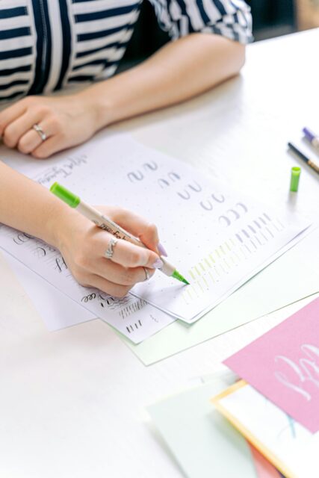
The green brush pen at (108, 225) is at a depth of 844 millimeters.
The camera sees the green marker cap at (65, 195) at a depth of 790 millimeters.
The spot at pixel (214, 190) appears at a camera distance of 981 millimeters.
Between the green marker cap at (65, 195) and the green brush pen at (108, 225), the distance is 68 millimeters.
The offset in depth of the spot at pixel (202, 0) relative to the spot at pixel (217, 299) is 299 millimeters.
From the lens, the spot at pixel (262, 93) is about 1148 millimeters away.
Straight-line distance, the spot at pixel (214, 190) to the spot at pixel (262, 93): 220 millimeters.
